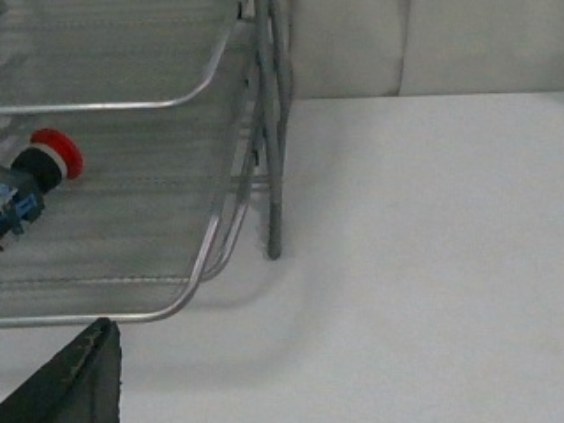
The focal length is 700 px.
| distance from camera to point (x=425, y=0) | 66.9cm |
| depth to point (x=221, y=50) | 41.5cm |
| excess range of point (x=385, y=268) relative to point (x=101, y=325) | 42.4cm |
